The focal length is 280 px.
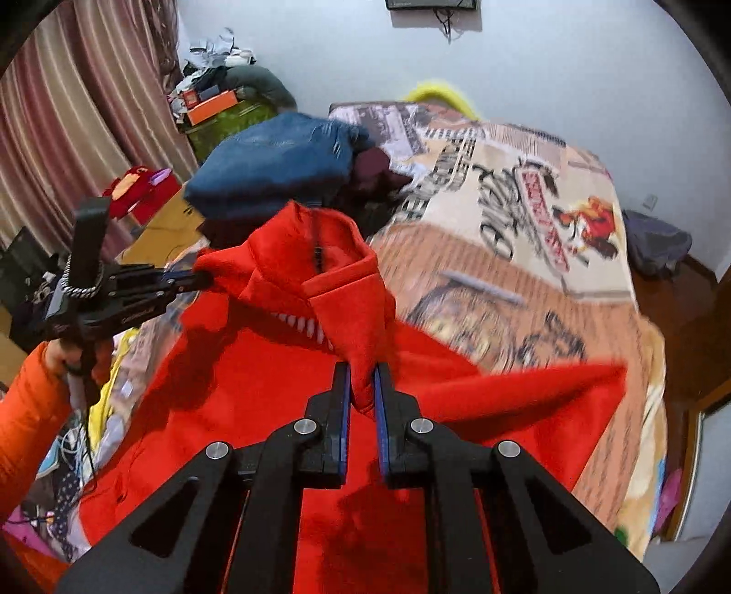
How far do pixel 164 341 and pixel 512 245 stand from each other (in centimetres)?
53.8

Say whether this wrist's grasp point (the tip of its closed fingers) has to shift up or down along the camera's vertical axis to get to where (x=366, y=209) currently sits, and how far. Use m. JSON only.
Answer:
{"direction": "up", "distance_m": 0.165}

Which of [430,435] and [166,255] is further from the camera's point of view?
[166,255]

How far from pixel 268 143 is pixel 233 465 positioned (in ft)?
1.424

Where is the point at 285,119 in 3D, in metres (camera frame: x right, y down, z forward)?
(-0.125, -0.321, 0.409)

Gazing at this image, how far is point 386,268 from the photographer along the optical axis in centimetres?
35.1

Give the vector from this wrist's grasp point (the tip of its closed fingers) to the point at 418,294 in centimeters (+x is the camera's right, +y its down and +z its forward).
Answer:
(7.0, -4.6, 19.4)

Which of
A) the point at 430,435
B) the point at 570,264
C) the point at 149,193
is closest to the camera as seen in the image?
the point at 430,435

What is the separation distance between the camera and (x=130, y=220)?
0.876 metres

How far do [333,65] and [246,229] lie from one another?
1.377 m

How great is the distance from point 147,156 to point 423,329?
188.1cm

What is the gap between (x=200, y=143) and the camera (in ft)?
4.368

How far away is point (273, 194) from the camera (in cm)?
31.1

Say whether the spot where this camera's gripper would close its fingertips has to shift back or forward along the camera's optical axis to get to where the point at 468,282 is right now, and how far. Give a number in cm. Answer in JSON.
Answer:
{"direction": "forward", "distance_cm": 19.6}

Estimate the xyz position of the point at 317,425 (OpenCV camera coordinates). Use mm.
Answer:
(-12, 37, 79)

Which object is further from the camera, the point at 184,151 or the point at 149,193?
the point at 184,151

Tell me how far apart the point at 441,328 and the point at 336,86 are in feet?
5.058

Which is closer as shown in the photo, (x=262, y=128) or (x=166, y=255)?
(x=262, y=128)

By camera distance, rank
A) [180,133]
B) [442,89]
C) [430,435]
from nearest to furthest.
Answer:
[430,435] < [442,89] < [180,133]

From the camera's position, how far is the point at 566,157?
44.8 centimetres

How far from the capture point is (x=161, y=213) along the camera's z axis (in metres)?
0.745

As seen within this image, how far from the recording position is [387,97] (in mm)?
1180

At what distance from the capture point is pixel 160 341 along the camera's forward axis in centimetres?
36.7

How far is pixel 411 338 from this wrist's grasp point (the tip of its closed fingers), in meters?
0.157

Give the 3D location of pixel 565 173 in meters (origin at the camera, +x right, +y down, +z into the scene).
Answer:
(0.452, -0.280, 0.438)

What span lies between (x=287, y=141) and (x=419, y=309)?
1.042ft

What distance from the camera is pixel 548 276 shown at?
1.076 feet
